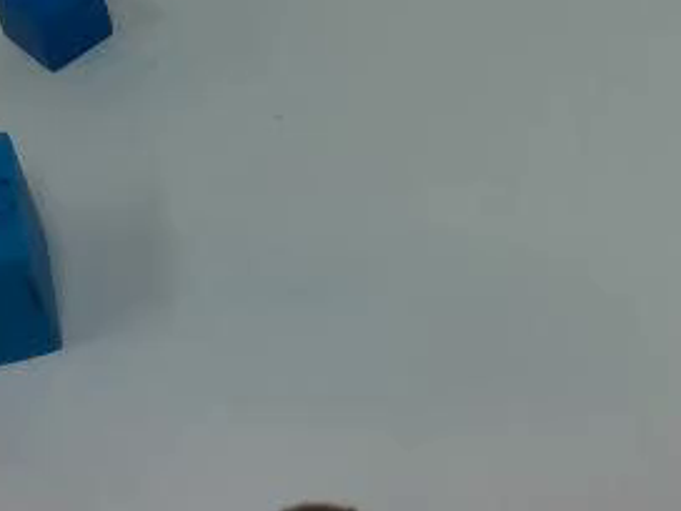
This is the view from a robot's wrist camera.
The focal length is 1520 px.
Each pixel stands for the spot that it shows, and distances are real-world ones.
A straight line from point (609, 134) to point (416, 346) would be 0.109m long.
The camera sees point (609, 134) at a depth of 0.516m.
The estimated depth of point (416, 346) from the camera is 0.467m.
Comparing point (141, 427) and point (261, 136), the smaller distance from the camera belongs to point (141, 427).
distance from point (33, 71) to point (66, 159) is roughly 0.046m
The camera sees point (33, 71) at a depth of 0.552m.
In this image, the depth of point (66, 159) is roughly 0.525m.
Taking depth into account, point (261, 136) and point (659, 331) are 0.153m apart.
